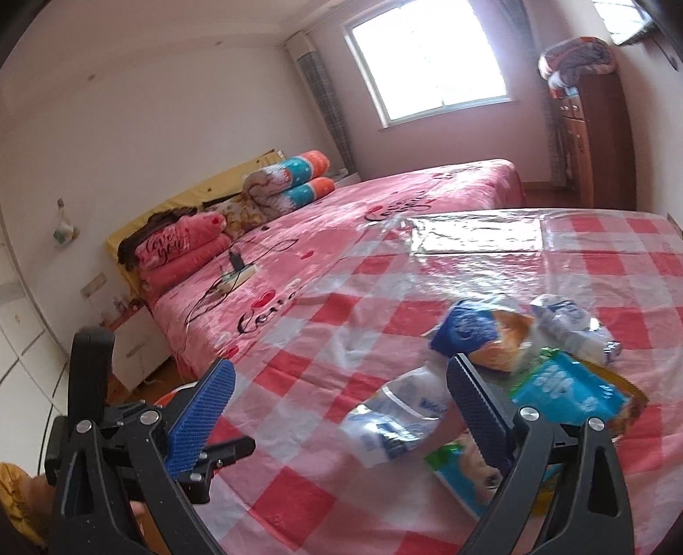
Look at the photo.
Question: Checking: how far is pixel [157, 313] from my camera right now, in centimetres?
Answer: roughly 131.2 cm

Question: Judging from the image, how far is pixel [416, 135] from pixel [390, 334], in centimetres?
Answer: roughly 277.4 cm

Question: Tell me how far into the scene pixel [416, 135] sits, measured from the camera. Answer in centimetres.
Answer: roughly 247.3 cm

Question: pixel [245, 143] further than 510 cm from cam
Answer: no

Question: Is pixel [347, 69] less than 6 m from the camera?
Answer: yes

